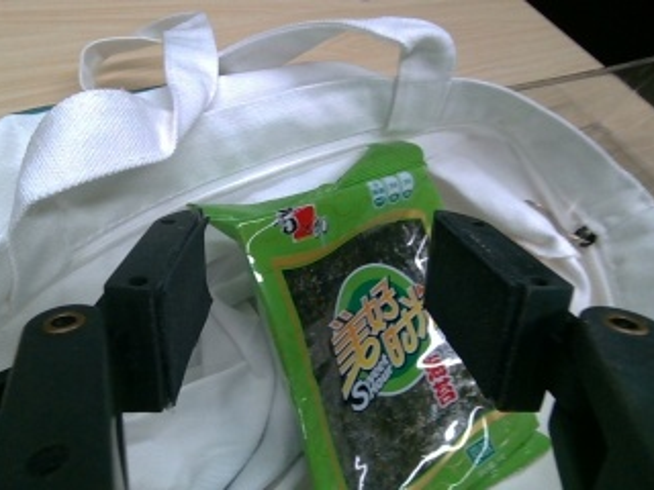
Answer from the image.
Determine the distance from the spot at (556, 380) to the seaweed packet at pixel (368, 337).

Around 9 cm

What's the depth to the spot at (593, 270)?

Around 21 cm

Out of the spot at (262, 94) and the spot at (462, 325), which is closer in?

The spot at (462, 325)

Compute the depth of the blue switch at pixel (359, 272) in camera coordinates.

I can't answer that: there isn't a blue switch in the photo.

